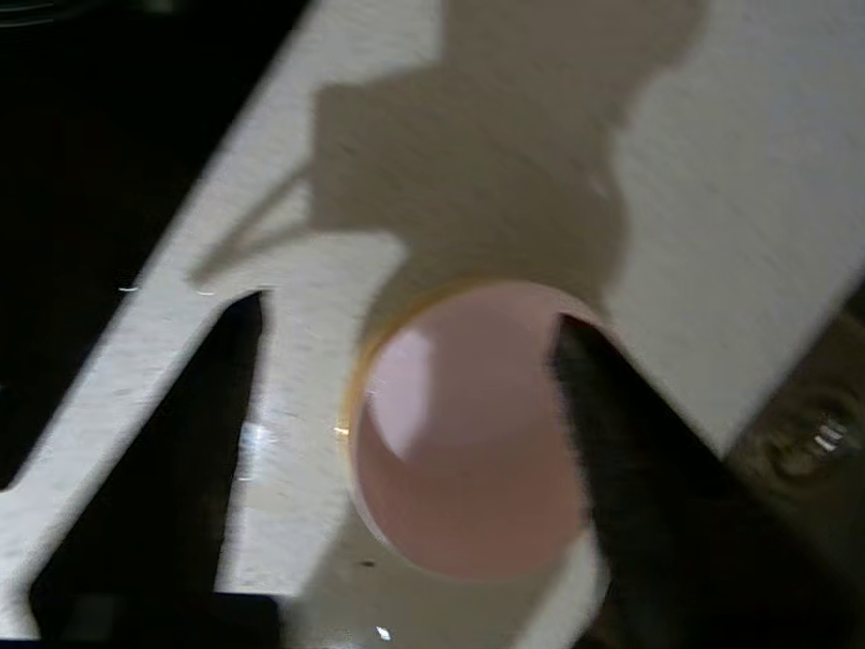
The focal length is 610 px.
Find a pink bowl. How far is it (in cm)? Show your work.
Position in the image: (469, 488)
Opposite edges: (462, 579), (478, 286)
Span in pixels = √((478 − 462)² + (579 − 286)²) = 293 px
Physical span ≈ 14.5 cm
Distance = focal length × physical span ÷ span in pixels = 610 × 14.5 ÷ 293 = 30.2 cm
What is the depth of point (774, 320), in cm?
30.4
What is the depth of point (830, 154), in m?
0.292
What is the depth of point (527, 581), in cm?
31.7
